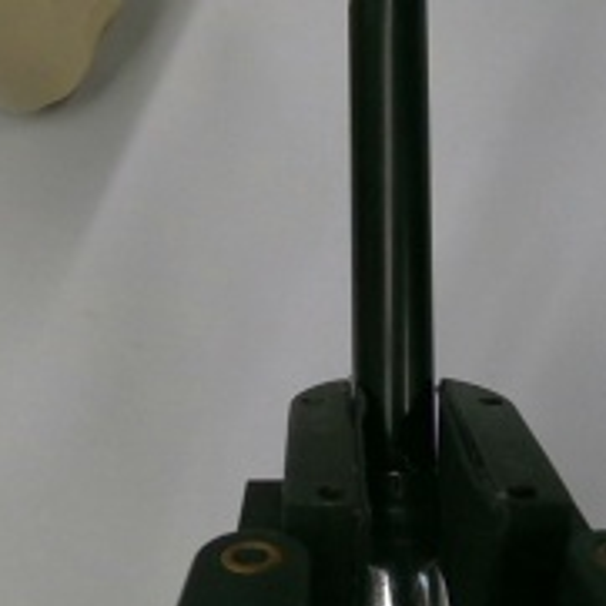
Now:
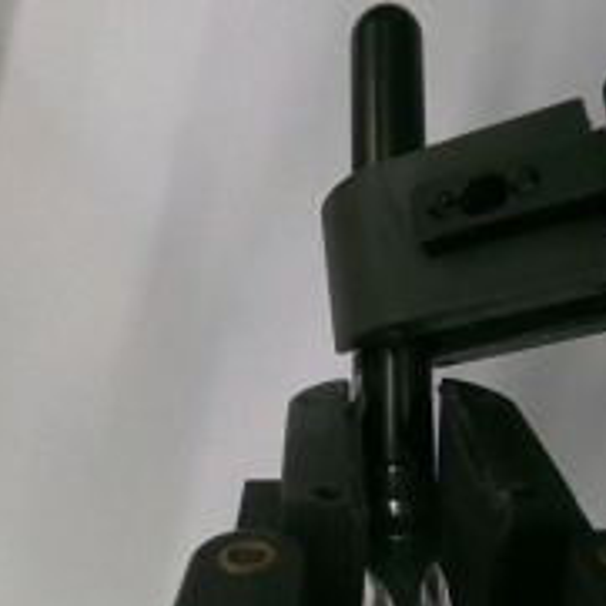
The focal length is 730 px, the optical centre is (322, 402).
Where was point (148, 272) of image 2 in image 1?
[303, 202]
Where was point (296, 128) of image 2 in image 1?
[473, 93]
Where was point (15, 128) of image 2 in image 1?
[202, 48]
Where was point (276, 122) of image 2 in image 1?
[455, 84]
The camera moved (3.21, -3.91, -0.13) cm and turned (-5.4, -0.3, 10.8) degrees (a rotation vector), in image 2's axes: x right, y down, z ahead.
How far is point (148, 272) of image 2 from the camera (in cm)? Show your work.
Match in image 1: (303, 202)
Lens distortion: small
With the camera's turn undone = (303, 202) rotated by (5.4, 0.3, -10.8) degrees = (261, 133)
Disparity in y = 133 - 272 = -139 px
Pixels from centre = 133 - 402 = -269 px
Depth = (focal length * move down - pixels from centre * move ahead) / disparity = (730 * (-3.91) - (-269) * (-0.13)) / (-139) = (-2854.3 - 34.97) / (-139) = -2889.27 / (-139) = 20.8 cm
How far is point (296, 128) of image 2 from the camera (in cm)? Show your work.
Match in image 1: (473, 93)
Lens distortion: small
With the camera's turn undone = (473, 93) rotated by (5.4, 0.3, -10.8) degrees = (414, -17)
Disparity in y = -17 - 128 = -145 px
Pixels from centre = -17 - 402 = -419 px
Depth = (focal length * move down - pixels from centre * move ahead) / disparity = (730 * (-3.91) - (-419) * (-0.13)) / (-145) = (-2854.3 - 54.47) / (-145) = -2908.77 / (-145) = 20.1 cm
